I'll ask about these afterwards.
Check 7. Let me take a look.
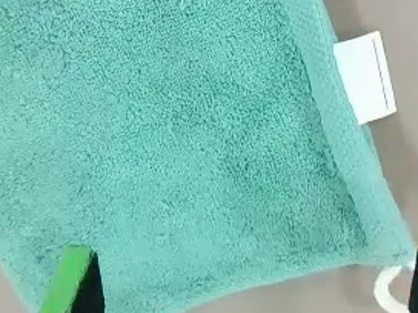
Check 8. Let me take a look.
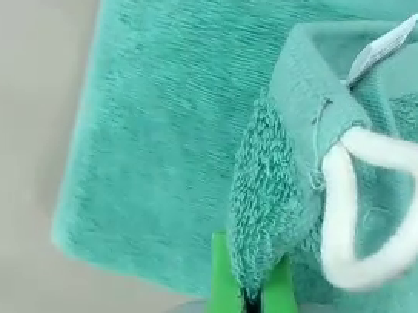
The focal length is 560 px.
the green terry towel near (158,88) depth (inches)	9.3
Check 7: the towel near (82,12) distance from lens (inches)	7.9
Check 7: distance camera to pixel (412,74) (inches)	7.6
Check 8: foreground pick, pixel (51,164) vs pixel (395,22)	pixel (395,22)
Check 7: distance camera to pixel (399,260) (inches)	8.6
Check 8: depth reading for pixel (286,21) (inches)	8.6
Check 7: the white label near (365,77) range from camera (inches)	7.7
